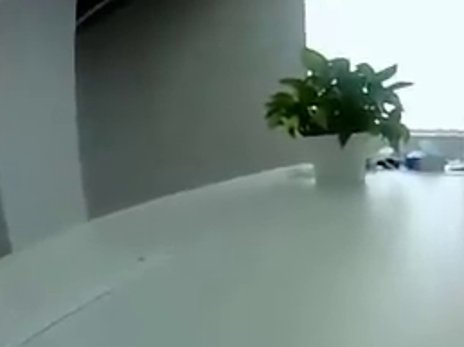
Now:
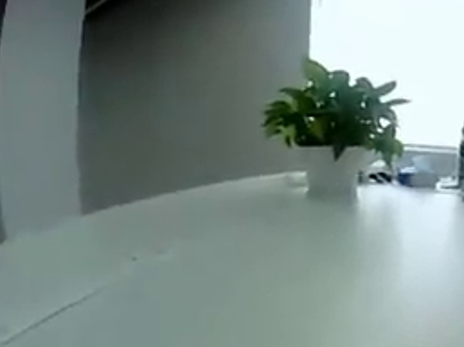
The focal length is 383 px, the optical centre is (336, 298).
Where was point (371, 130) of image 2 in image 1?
[376, 115]
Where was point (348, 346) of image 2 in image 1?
[367, 337]
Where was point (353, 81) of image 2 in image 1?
[354, 67]
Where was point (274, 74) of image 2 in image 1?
[271, 68]
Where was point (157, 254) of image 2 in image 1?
[161, 254]
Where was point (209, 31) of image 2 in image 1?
[203, 31]
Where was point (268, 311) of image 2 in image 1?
[279, 306]
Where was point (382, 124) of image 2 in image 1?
[386, 109]
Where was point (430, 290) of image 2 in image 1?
[450, 273]
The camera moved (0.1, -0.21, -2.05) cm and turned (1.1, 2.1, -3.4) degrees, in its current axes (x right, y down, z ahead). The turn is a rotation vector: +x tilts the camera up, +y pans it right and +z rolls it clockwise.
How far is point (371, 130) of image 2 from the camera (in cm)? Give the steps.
Match in image 1: (376, 115)
Lens distortion: too large to triangulate
Depth by eye: about 89.7 cm
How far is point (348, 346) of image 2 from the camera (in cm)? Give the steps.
Match in image 1: (367, 337)
Lens distortion: small
Without the rotation = (367, 337) rotated by (-1.1, -2.1, 3.4) degrees = (350, 346)
Shift in x = 350 - 348 = 2 px, too small to triangulate
Depth by eye: about 25.0 cm
